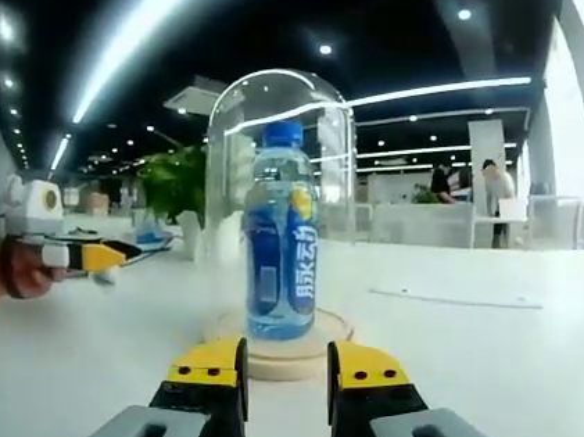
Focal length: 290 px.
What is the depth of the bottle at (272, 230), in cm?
27.3
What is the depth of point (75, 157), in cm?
469.8
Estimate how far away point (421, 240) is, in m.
1.090
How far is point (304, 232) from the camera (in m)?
0.263
